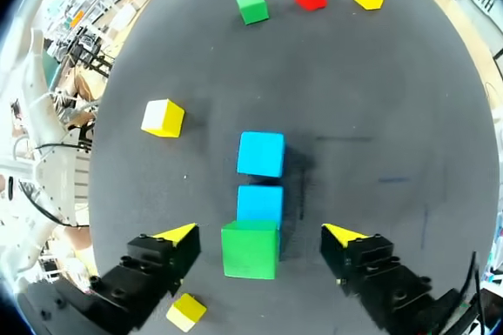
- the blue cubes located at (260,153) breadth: 3.1 centimeters.
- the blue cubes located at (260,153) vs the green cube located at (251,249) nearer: The green cube.
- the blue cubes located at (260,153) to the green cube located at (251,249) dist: 6.4 centimeters.
